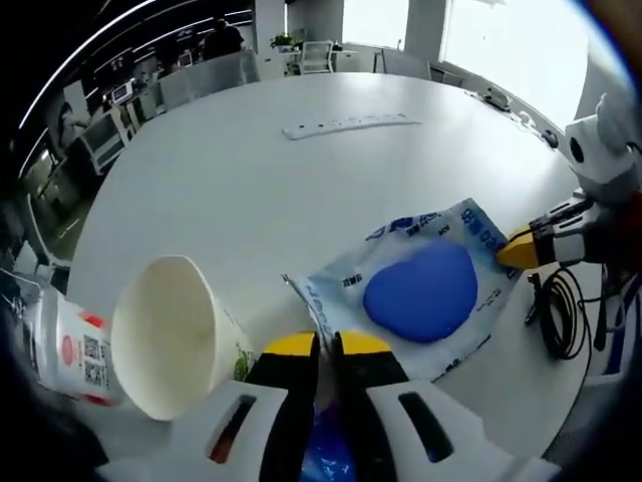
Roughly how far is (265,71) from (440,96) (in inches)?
98.77

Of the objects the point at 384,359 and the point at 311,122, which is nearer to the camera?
the point at 384,359

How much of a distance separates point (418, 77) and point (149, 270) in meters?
1.669

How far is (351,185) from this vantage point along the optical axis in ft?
0.765

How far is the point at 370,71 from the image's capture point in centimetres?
260.3

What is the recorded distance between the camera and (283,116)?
36.1 cm

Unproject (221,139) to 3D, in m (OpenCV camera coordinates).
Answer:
(-0.189, -0.178, 0.313)

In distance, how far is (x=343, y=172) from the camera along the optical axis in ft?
0.814

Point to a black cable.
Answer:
(556,322)

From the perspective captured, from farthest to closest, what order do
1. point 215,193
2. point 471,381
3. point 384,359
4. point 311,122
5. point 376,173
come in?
1. point 311,122
2. point 376,173
3. point 215,193
4. point 471,381
5. point 384,359

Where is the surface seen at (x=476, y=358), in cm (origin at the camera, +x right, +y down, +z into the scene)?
(12.2, 9.7, 12.0)

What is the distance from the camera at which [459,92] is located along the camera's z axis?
0.827m

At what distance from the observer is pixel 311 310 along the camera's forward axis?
0.129m

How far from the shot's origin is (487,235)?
0.163m

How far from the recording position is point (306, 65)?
2219mm

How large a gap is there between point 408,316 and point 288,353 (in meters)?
0.091

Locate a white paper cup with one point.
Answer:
(166, 336)

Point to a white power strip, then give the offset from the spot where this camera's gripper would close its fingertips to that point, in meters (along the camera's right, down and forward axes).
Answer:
(347, 126), offset (0.037, -0.247, 0.207)

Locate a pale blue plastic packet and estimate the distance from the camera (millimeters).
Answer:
(427,296), 145 millimeters

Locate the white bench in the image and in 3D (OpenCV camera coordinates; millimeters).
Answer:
[231, 191], at (-113, -56, 226)

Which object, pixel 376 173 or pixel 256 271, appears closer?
pixel 256 271

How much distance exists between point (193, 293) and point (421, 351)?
0.148 metres
